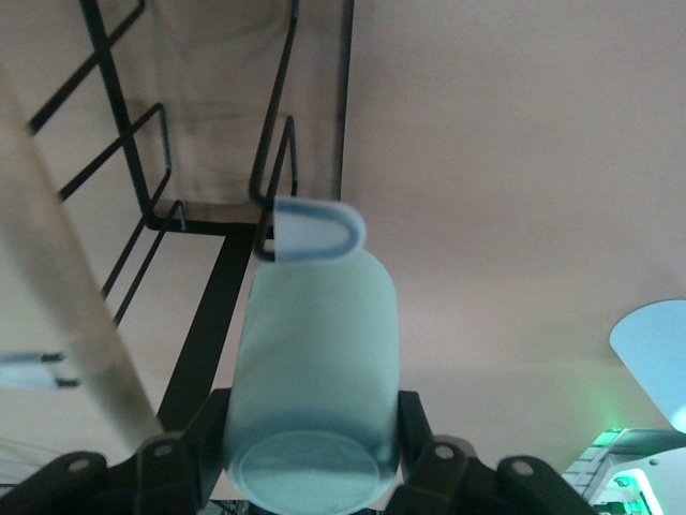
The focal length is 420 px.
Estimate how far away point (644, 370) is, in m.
0.33
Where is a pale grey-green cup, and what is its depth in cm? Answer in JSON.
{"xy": [316, 365], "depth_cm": 13.2}
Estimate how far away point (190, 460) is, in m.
0.12
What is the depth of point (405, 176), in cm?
26.6
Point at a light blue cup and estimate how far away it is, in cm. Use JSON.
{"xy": [655, 353], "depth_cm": 32.2}
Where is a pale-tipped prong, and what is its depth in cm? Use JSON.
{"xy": [312, 232], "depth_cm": 10.9}
